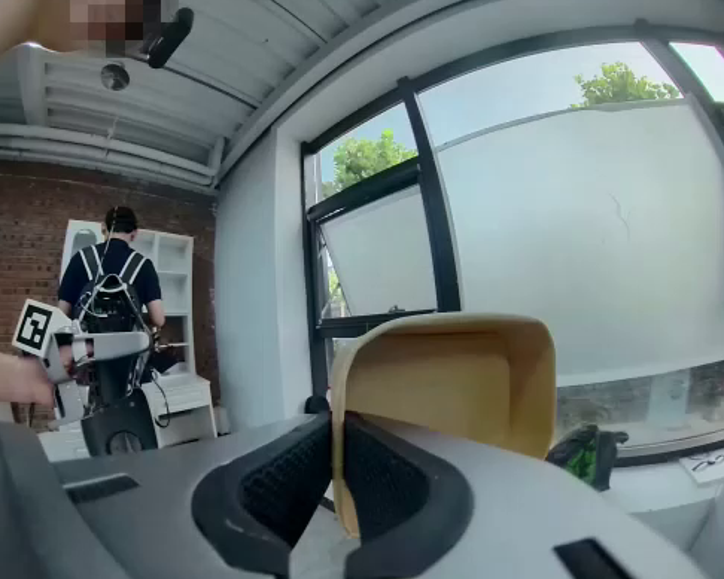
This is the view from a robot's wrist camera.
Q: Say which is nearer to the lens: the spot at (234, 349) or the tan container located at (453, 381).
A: The tan container located at (453, 381) is closer to the camera.
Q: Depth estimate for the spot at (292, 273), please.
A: It's 1.44 metres away.
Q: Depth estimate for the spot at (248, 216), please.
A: Roughly 1.62 metres from the viewpoint.
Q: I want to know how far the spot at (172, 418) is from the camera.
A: I'd estimate 1.34 metres.
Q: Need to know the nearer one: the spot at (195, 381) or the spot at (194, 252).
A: Closer: the spot at (195, 381)
